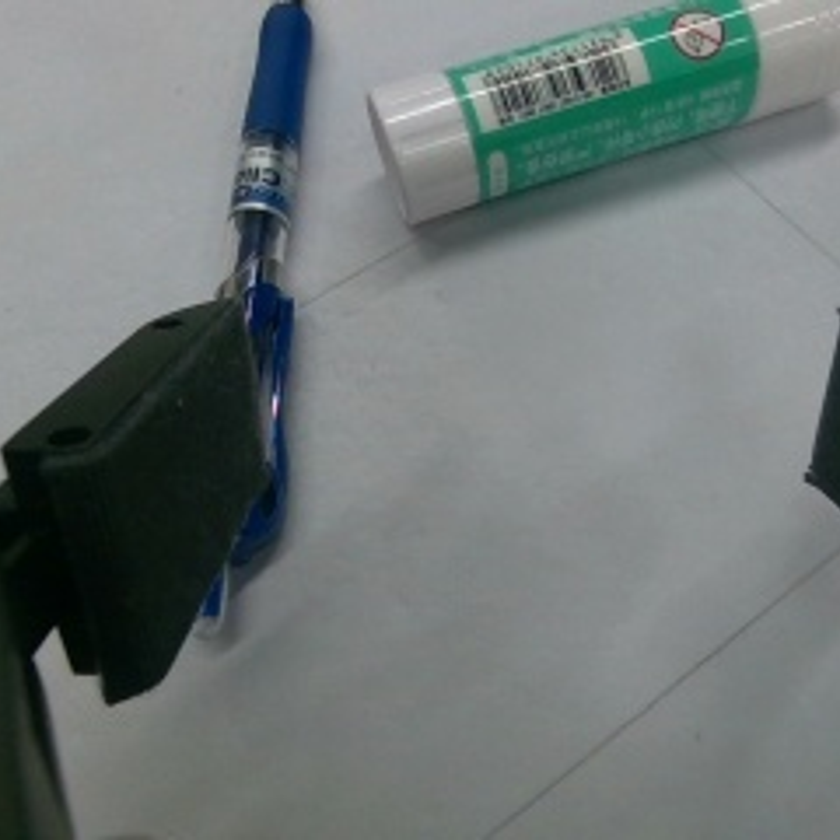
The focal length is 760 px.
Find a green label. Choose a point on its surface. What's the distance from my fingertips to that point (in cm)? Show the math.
Where the fingertips would meet: pixel (523, 387), depth: about 10.8 cm
Green label: pixel (635, 82), depth: about 13.7 cm
Forward = object depth - fingertip depth = 13.7 - 10.8 = 2.9 cm
Right of the fingertips: about 2.2 cm
Down from the fingertips: about -5.7 cm
Straight-line distance = sqrt(forward^2 + right^2 + down^2) = sqrt(2.9^2 + 2.2^2 + (-5.7)^2) = 6.8 cm
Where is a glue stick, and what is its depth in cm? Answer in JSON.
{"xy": [491, 127], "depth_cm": 13.4}
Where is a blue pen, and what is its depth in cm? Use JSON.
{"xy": [264, 183], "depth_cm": 14.5}
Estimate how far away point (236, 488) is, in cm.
9.5
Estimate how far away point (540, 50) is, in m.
0.138
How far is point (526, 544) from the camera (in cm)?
12.4
